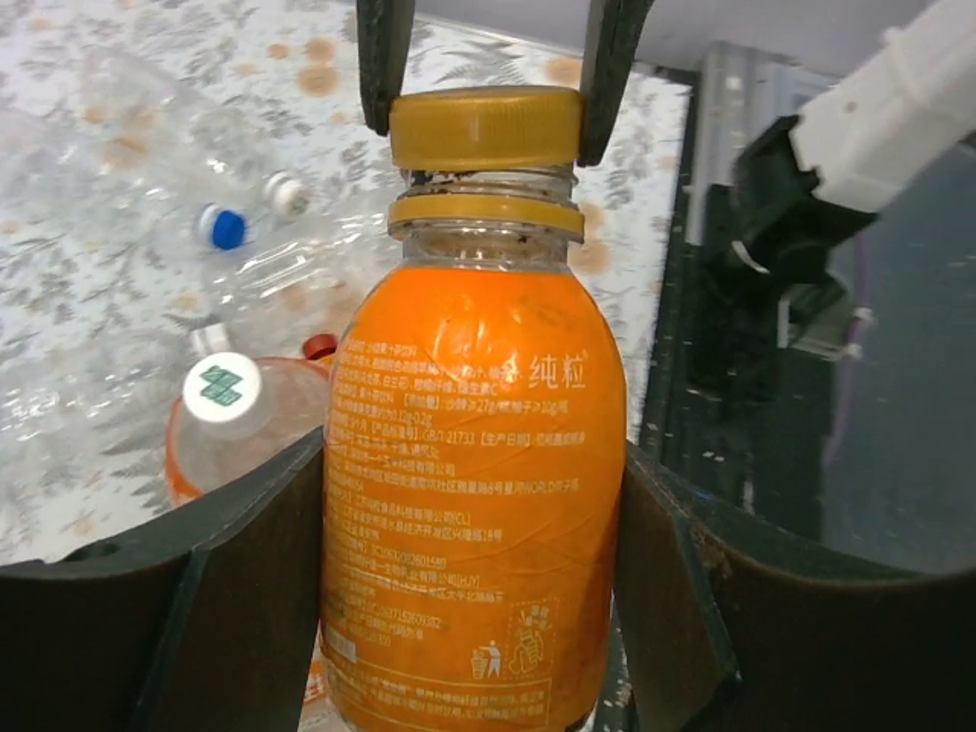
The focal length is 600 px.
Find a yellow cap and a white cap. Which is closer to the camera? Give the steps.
Yellow cap: pixel (479, 128), depth: about 10.2 cm
White cap: pixel (224, 389), depth: about 22.1 cm
Depths: 10.2 < 22.1
Answer: yellow cap
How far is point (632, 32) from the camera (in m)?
0.11
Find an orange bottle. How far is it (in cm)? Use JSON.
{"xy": [476, 438], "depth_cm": 9.6}
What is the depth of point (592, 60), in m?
0.11
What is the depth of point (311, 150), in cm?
52.4
